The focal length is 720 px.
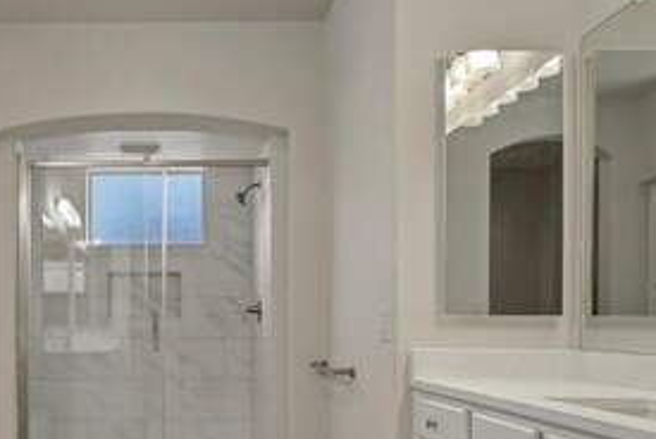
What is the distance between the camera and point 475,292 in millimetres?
2651

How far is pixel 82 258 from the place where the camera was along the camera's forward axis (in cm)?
434

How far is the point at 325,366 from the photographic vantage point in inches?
141

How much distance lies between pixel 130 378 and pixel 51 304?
71 centimetres

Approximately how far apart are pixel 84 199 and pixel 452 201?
253 cm

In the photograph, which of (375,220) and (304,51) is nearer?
(375,220)

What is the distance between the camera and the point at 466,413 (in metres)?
2.11

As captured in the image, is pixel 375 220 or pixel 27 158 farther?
pixel 27 158

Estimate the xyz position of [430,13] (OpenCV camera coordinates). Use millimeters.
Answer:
(320, -695, 2775)

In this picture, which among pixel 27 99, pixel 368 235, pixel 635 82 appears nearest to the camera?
pixel 635 82

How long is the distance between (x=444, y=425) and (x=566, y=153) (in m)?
1.08

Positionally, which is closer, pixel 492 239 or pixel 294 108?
pixel 492 239

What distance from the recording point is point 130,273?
452 centimetres

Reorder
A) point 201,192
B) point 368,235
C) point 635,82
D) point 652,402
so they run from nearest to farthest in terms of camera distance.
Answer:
point 652,402
point 635,82
point 368,235
point 201,192

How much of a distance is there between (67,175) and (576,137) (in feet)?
9.21

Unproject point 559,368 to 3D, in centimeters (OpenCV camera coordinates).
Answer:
(76, 52, 263)

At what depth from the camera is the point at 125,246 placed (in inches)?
177

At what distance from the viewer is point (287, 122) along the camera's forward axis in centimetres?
398

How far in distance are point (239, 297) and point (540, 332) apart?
2.31 m

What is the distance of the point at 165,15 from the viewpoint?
12.6 ft

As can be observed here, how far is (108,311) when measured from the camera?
444 centimetres

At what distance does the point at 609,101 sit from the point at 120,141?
2.76 m

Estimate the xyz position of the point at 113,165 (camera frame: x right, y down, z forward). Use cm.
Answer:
(-129, -33, 423)
